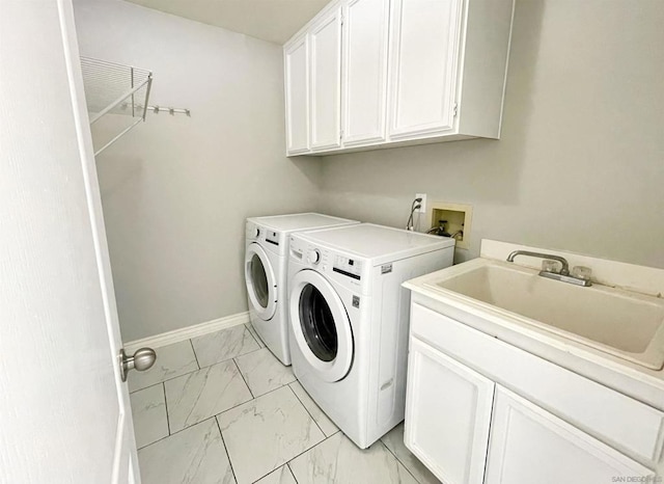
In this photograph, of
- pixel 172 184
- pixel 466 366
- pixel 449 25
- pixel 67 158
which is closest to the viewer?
pixel 67 158

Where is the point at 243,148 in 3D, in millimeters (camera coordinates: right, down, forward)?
(-711, -753, 2357)

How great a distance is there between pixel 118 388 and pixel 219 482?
100cm

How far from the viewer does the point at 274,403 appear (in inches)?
67.1

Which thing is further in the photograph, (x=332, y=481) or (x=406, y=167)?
(x=406, y=167)

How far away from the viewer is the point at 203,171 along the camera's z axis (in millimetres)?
2225

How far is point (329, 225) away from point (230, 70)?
56.1 inches

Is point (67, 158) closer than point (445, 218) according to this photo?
Yes

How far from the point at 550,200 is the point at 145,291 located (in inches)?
99.5

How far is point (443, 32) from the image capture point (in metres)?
1.26

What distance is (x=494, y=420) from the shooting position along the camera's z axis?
960 mm

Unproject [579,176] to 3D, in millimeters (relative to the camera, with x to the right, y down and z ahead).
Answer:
(1031, -274, 1225)

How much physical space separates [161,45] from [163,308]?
1844mm

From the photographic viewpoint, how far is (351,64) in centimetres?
173

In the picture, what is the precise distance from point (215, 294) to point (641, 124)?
2.65 m

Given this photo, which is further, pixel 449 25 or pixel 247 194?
pixel 247 194

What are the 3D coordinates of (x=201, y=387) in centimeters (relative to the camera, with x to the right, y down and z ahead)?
(-81, 90, 182)

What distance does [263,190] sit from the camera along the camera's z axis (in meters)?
2.51

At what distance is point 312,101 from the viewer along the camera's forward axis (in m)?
2.11

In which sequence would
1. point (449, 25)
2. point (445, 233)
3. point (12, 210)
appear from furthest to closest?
1. point (445, 233)
2. point (449, 25)
3. point (12, 210)

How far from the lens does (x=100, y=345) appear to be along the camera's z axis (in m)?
0.48

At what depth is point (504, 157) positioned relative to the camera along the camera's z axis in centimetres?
144

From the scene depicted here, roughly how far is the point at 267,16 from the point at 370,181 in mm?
1300
